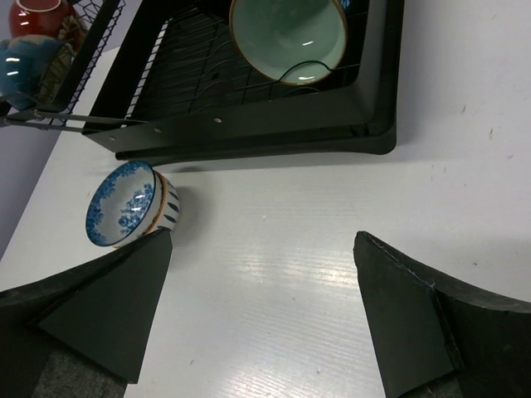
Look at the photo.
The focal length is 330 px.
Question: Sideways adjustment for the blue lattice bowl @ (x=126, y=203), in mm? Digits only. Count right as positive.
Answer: -204

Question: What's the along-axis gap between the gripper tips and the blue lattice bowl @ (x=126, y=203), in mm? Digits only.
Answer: 207

